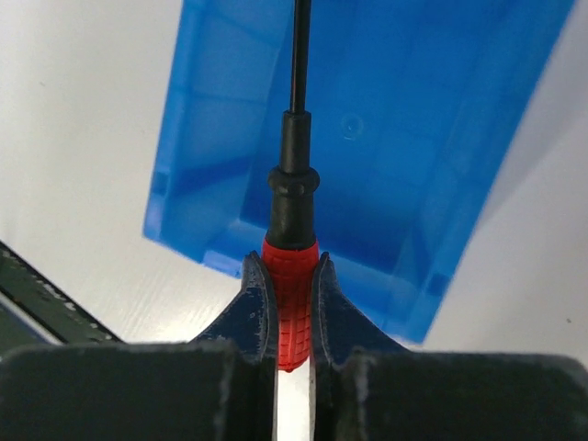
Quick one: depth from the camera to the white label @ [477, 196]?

I'd need a view that shows the white label, and this one doesn't.

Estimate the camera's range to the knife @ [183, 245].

I can't find the knife in this picture.

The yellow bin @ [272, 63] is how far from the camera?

I can't answer that: there isn't a yellow bin in the photo.

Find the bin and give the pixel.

[422, 138]

